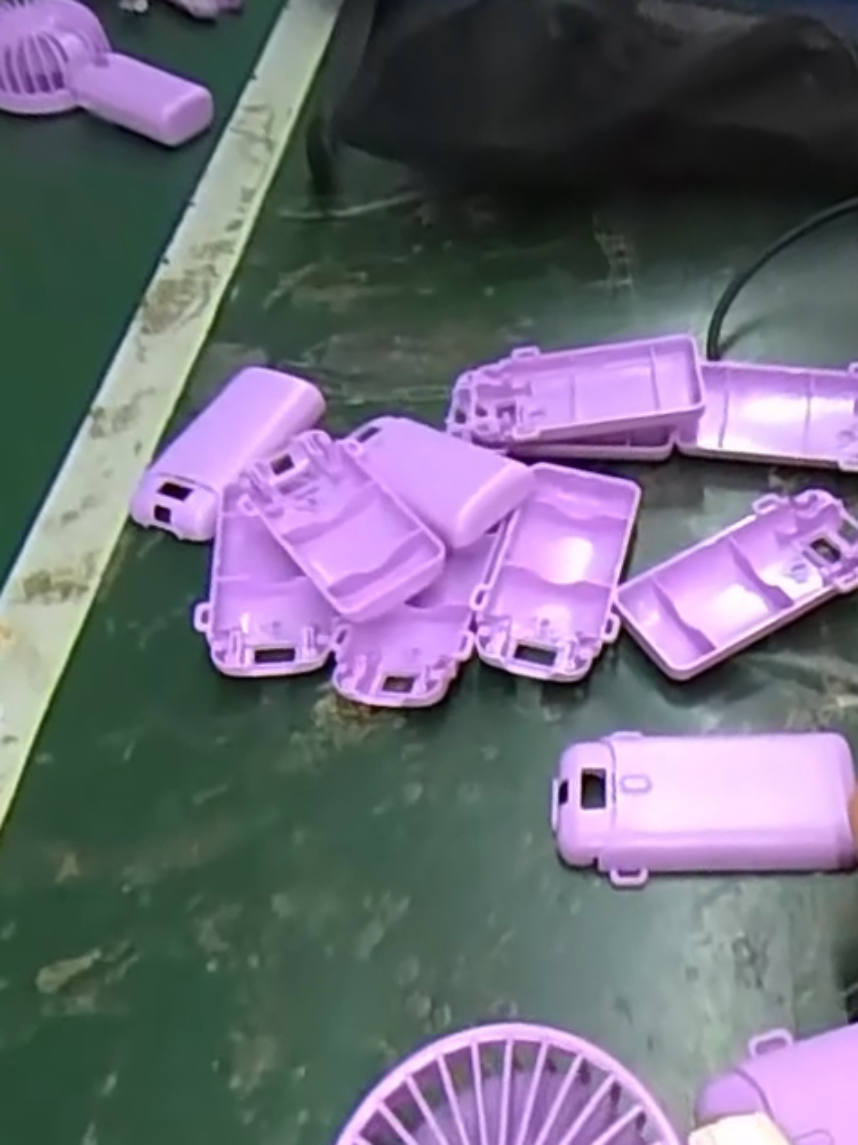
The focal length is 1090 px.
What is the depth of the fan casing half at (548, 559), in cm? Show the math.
Edge pixels: (577, 468), (532, 678)
Physical size ≈ 7.9 cm
Size in pixels = sqrt((577 - 532)^2 + (678 - 468)^2) = 215 px
Distance from the camera = focal length * physical size / size in pixels = 1090 * 7.9 / 215 = 40.1 cm
